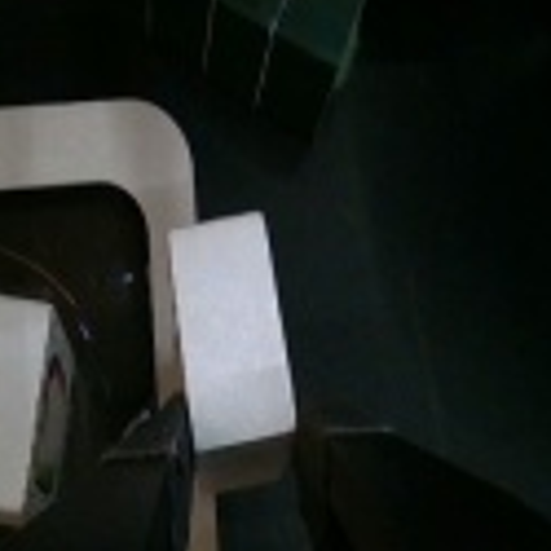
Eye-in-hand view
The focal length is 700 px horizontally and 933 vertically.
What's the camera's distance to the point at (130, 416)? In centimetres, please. 18.7 centimetres.
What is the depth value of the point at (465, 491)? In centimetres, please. 9.7 centimetres.
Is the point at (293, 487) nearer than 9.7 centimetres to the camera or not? Nope.
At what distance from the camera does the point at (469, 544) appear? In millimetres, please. 84 millimetres.
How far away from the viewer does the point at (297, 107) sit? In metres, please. 0.231 metres.
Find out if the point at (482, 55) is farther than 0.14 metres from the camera Yep.
